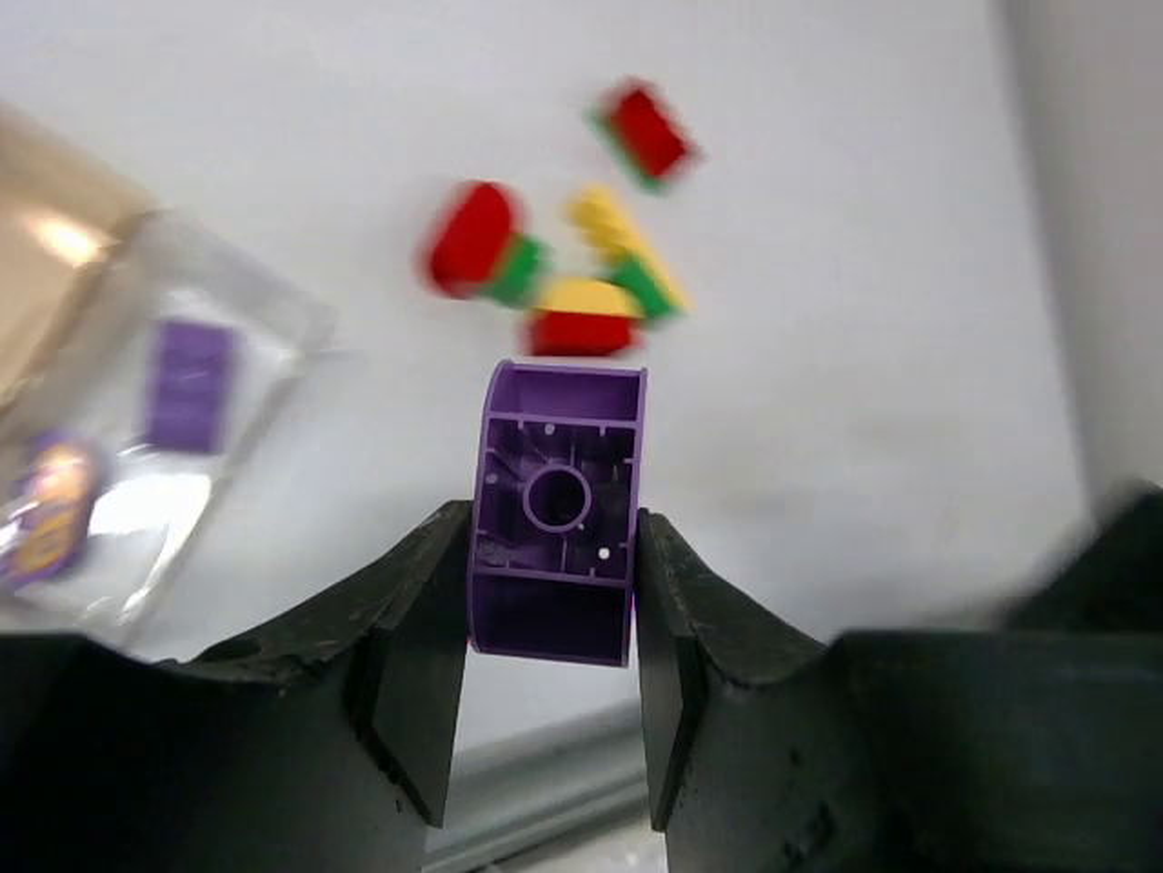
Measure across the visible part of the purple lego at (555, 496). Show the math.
Physical size ~ 5.9 cm
Endpoints: (545, 658), (564, 368)
Size in pixels = sqrt((564 - 545)**2 + (658 - 368)**2) = 291 px
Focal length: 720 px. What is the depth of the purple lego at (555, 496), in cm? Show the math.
Distance = focal length * physical size / size in pixels = 720 * 5.9 / 291 = 14.6 cm
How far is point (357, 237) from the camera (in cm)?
39.3
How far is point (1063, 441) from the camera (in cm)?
72.3
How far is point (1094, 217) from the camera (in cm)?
73.9
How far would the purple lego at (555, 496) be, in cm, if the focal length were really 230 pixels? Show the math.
Distance = focal length * physical size / size in pixels = 230 * 5.9 / 291 = 4.7 cm
